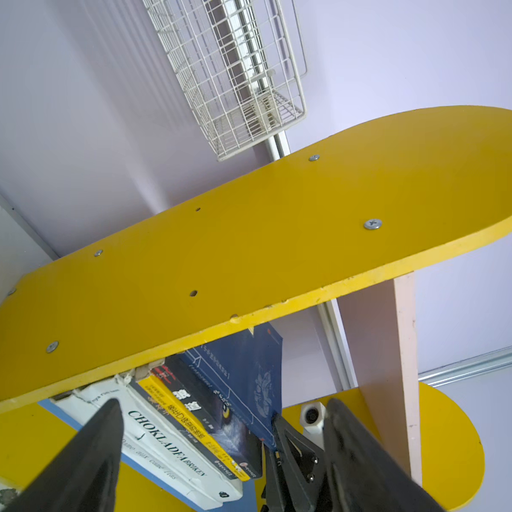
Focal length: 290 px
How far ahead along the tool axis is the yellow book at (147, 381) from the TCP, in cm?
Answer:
About 8.0 centimeters.
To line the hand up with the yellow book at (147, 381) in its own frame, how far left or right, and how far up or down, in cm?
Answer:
5.6 centimeters left, 7.9 centimeters down.
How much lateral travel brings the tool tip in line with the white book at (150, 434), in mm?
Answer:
69 millimeters left.
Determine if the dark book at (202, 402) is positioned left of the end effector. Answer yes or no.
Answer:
Yes.
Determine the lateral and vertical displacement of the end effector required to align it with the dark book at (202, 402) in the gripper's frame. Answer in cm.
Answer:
2.1 centimeters left, 11.6 centimeters down.
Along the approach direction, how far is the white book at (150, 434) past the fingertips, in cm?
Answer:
About 9.9 centimeters.
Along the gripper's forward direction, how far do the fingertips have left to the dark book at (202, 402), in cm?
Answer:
About 9.2 centimeters.
